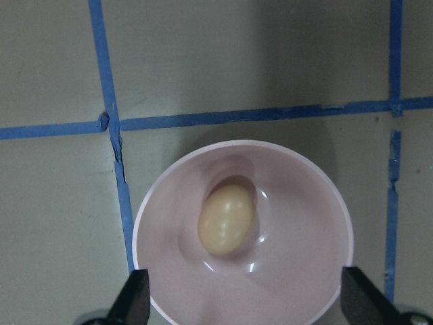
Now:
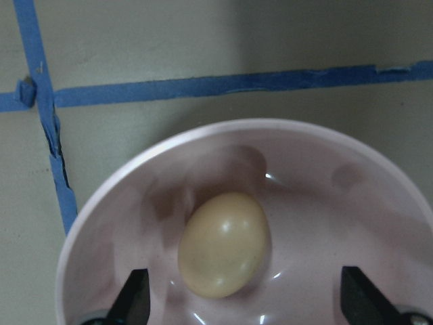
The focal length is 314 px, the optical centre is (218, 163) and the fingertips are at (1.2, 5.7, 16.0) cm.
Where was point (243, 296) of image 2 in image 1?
[239, 254]
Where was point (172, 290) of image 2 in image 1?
[194, 248]
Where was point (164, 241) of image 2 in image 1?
[188, 217]
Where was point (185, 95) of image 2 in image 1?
[201, 123]
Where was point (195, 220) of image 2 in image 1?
[209, 203]
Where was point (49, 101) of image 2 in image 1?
[116, 127]
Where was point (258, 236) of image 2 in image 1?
[248, 214]
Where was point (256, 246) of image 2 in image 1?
[245, 218]
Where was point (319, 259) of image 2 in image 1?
[285, 229]
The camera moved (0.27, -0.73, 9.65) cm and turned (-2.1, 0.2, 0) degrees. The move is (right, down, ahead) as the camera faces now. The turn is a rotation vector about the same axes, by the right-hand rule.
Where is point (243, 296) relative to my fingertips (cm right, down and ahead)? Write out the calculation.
In image 1: (239, 254)
Lens distortion: small
With the camera's turn undone = (239, 254) rotated by (2.1, -0.2, 0) degrees = (238, 242)
Shift in y = 242 − 296 = -54 px
Pixels from centre = 242 − 163 = 79 px
Depth = (focal length × move down − pixels from centre × move ahead) ÷ shift = (314 × (-0.73) − 79 × 9.65) ÷ (-54) = (-229.22 − 762.35) ÷ (-54) = -991.57 ÷ (-54) = 18.4 cm
Right of the camera = (x − centre x) × depth ÷ focal length = (243 − 218) × 18.4 ÷ 314 = 1.5 cm
Down from the camera = (y − centre y) × depth ÷ focal length = (296 − 163) × 18.4 ÷ 314 = 7.8 cm
From the fingertips = (right, down, depth) − fingertips = (1.5, 7.8, 18.4) − (1.2, 5.7, 16.0) = (0.3, 2.1, 2.4) cm
Between the fingers? no
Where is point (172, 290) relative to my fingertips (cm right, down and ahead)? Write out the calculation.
In image 1: (194, 248)
Lens distortion: small
With the camera's turn undone = (194, 248) rotated by (2.1, -0.2, 0) degrees = (193, 236)
Shift in y = 236 − 290 = -54 px
Pixels from centre = 236 − 163 = 73 px
Depth = (focal length × move down − pixels from centre × move ahead) ÷ shift = (314 × (-0.73) − 73 × 9.65) ÷ (-54) = (-229.22 − 704.45) ÷ (-54) = -933.67 ÷ (-54) = 17.3 cm
Right of the camera = (x − centre x) × depth ÷ focal length = (172 − 218) × 17.3 ÷ 314 = -2.5 cm
Down from the camera = (y − centre y) × depth ÷ focal length = (290 − 163) × 17.3 ÷ 314 = 7.0 cm
From the fingertips = (right, down, depth) − fingertips = (-2.5, 7.0, 17.3) − (1.2, 5.7, 16.0) = (-3.7, 1.3, 1.3) cm
Between the fingers? maybe
